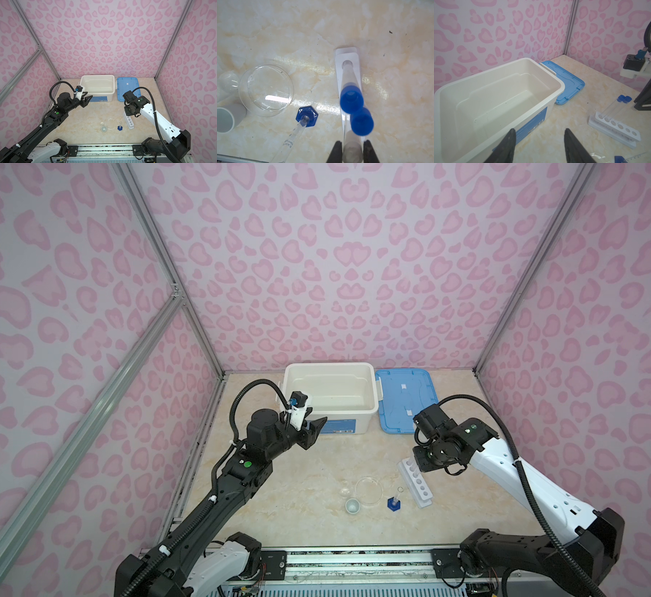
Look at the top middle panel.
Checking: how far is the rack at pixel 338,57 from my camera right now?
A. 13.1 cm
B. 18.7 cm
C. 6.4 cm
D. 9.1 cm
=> B
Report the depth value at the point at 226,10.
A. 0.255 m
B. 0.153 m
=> A
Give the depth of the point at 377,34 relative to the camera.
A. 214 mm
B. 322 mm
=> A
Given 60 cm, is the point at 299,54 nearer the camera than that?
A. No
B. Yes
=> B
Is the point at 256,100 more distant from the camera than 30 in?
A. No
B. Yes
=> A
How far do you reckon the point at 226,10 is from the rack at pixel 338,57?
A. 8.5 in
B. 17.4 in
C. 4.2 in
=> A
